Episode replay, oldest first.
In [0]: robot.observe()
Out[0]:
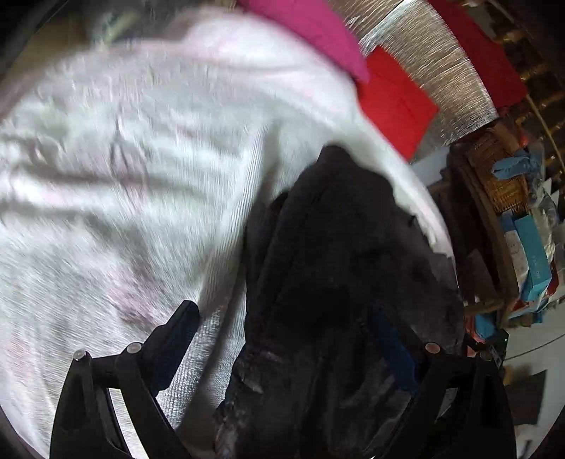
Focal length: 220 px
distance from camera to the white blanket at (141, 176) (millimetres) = 142
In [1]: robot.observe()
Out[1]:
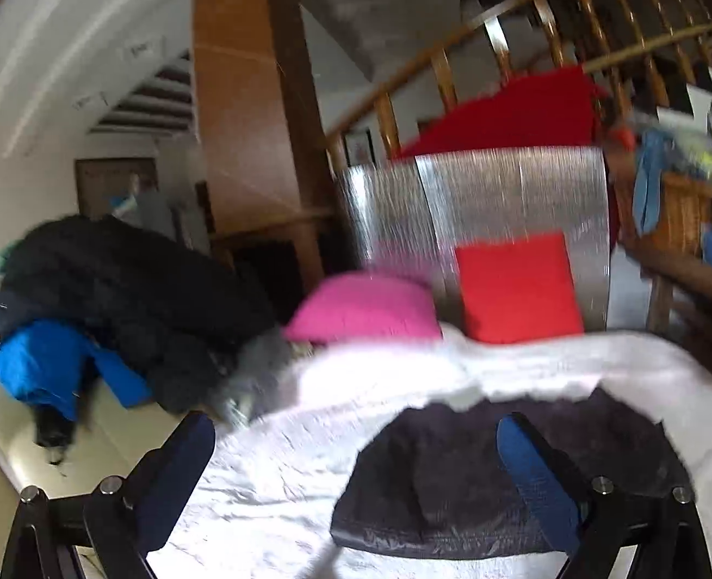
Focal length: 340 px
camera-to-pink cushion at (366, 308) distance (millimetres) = 857
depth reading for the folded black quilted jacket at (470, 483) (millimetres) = 387
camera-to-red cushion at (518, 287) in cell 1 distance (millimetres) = 1015
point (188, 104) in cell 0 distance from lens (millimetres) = 193
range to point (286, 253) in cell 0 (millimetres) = 136
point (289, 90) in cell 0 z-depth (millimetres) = 358
